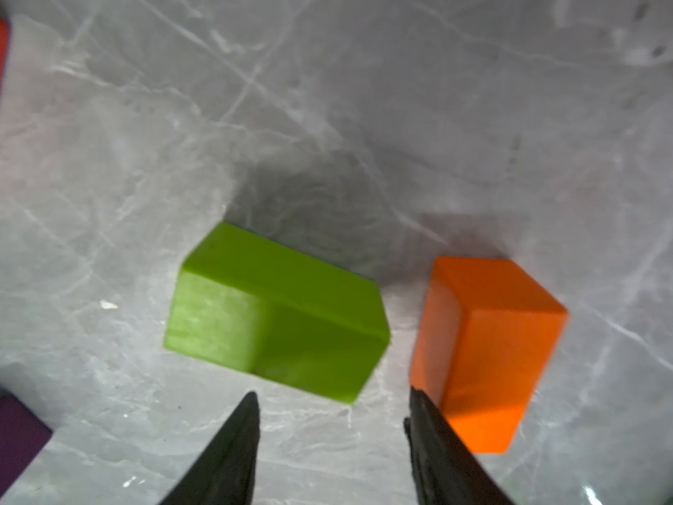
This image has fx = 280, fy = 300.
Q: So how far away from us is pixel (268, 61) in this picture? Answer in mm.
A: 79 millimetres or so.
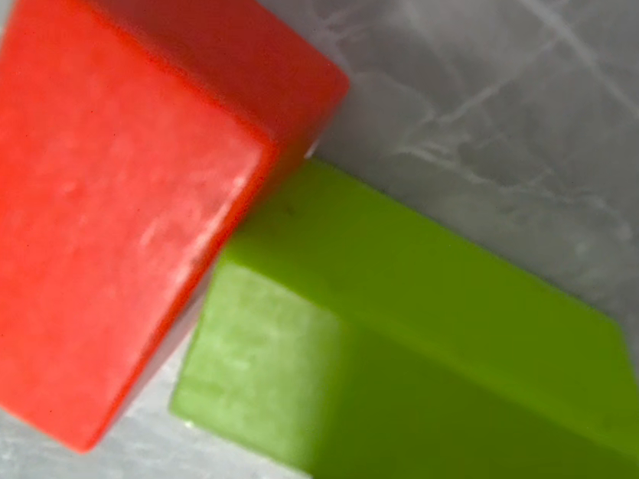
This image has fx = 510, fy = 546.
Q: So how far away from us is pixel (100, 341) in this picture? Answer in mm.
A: 76 millimetres or so.
